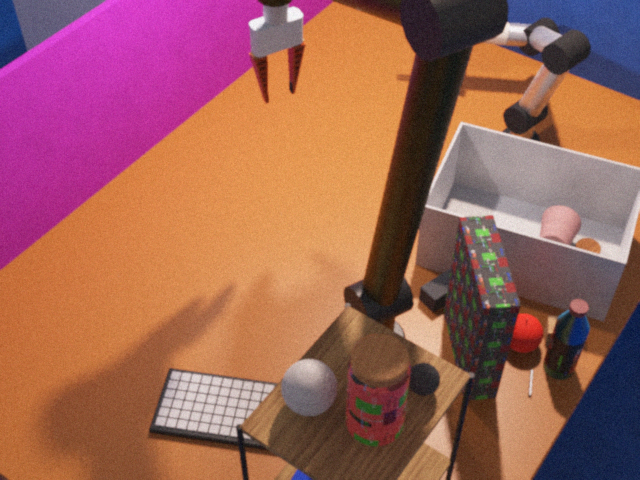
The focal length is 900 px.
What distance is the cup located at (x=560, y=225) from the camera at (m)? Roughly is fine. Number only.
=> 1.8
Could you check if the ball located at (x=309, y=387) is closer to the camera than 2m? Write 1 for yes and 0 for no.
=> 1
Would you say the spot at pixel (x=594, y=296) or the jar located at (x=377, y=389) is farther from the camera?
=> spot at pixel (x=594, y=296)
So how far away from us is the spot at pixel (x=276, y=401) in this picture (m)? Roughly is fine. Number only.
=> 1.1
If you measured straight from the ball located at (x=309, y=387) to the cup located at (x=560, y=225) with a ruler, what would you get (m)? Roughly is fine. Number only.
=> 0.9
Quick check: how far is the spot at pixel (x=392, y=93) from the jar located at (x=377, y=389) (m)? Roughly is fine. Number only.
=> 1.3
